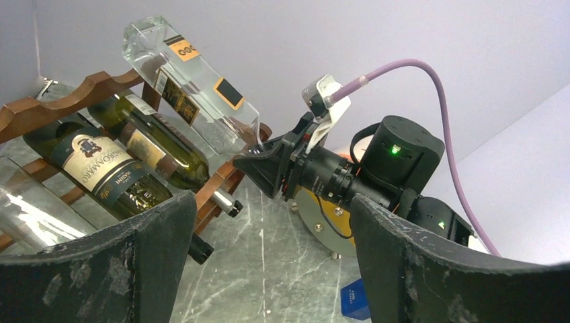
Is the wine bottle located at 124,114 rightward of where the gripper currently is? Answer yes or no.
no
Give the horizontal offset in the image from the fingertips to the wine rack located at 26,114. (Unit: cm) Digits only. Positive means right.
-27
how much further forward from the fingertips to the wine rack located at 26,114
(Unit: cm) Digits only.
15
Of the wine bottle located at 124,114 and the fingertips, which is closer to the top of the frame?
the wine bottle located at 124,114
